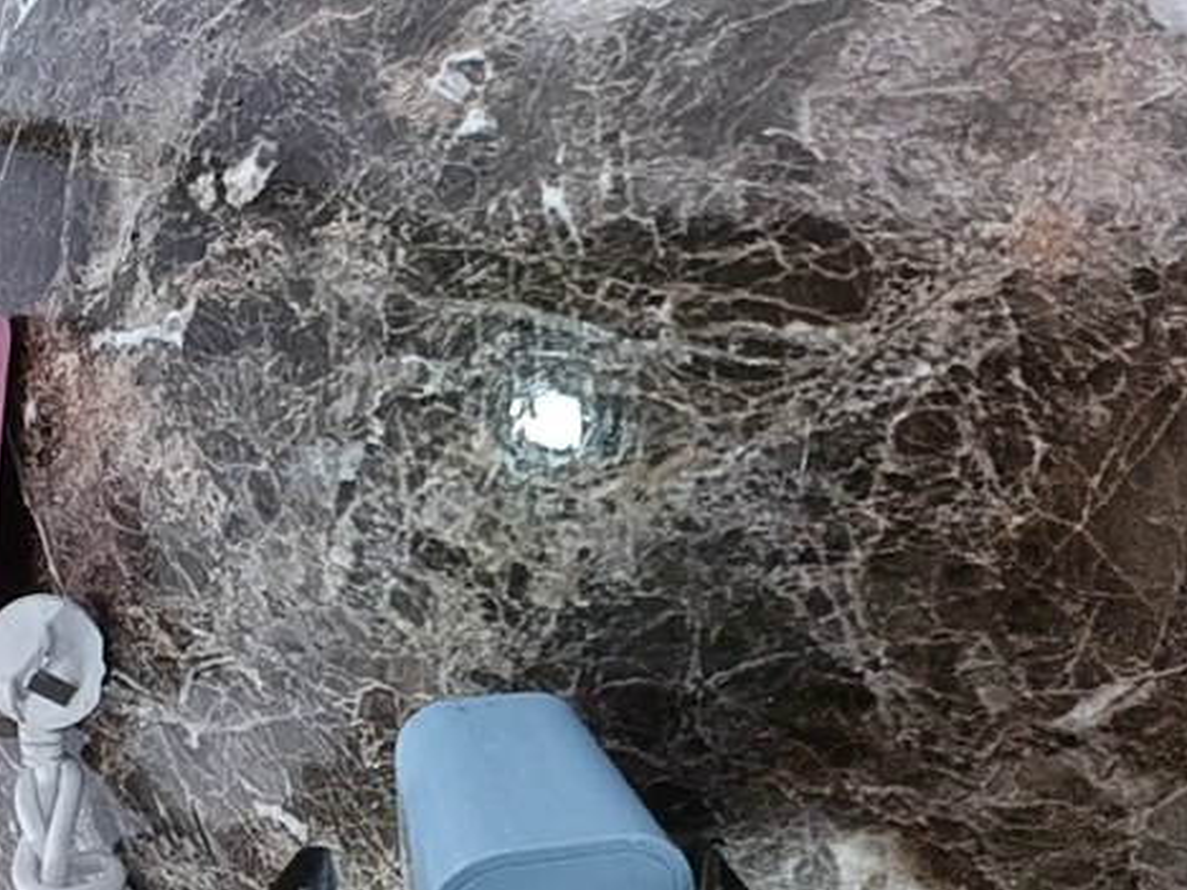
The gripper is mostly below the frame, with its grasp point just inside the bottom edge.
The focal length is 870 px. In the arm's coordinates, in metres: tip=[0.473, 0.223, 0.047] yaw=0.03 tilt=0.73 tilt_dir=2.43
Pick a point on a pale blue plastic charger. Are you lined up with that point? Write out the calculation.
Pale blue plastic charger: pixel (551, 886)
Going straight down, the gripper lands at: (505, 886)
Error right in the picture ≈ 0.011 m
Error up in the picture ≈ 0.007 m
Picture right, in the arm's axes = (cos(yaw), sin(yaw)) = (cos(0.03), sin(0.03)) = (1.000, 0.030)
Picture up, in the arm's axes = (-sin(yaw), cos(yaw)) = (-0.030, 1.000)
Move = error right × picture right + error up × picture up = 0.011 × (1.000, 0.030) + 0.007 × (-0.030, 1.000) = (0.011, 0.007) m
Goal = tip + move = (0.473, 0.223) + (0.011, 0.007) = (0.484, 0.230) m
Distance to move = √(0.011² + 0.007²) = 0.013 m
Lined up (within 0.02 m)? 0.013 < 0.02, so yes
